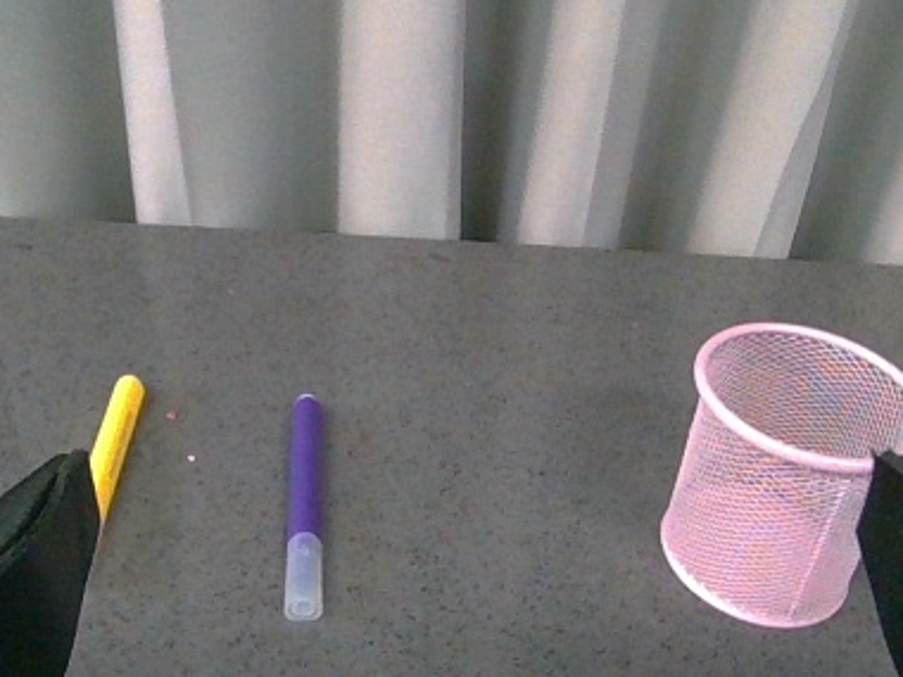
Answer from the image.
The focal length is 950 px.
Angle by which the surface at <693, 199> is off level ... 85°
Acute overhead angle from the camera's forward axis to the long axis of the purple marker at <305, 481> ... 9°
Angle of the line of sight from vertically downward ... 57°
